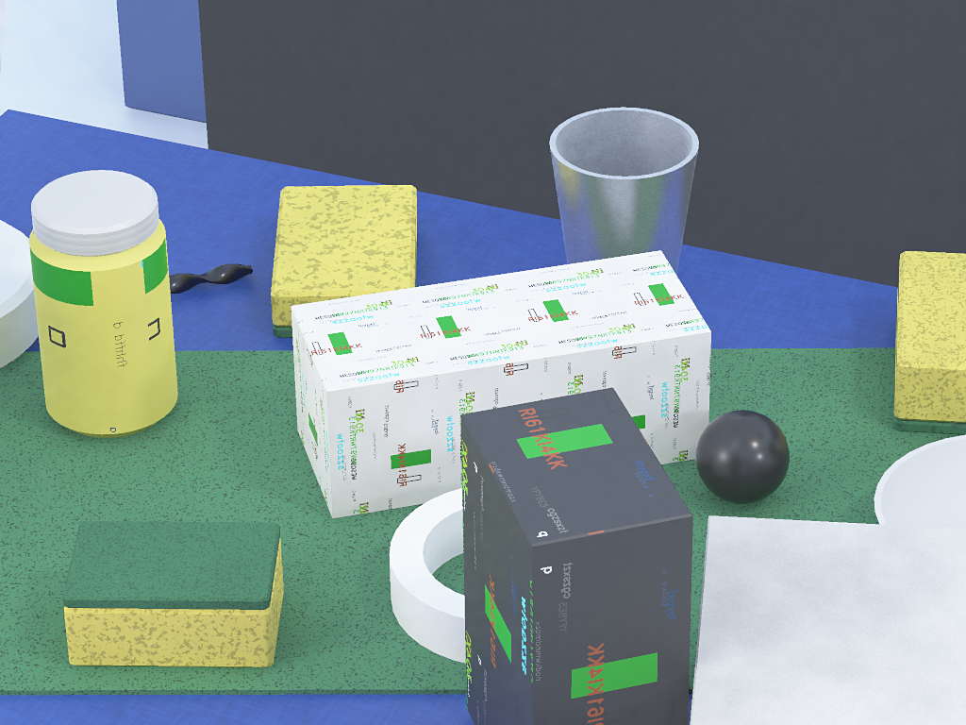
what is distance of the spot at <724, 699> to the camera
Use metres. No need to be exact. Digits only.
1.3
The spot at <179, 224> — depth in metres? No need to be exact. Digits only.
1.7
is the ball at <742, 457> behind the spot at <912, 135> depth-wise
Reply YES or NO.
NO
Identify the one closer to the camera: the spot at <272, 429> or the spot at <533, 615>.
spot at <533, 615>
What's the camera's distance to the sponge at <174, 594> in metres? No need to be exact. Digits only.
1.4
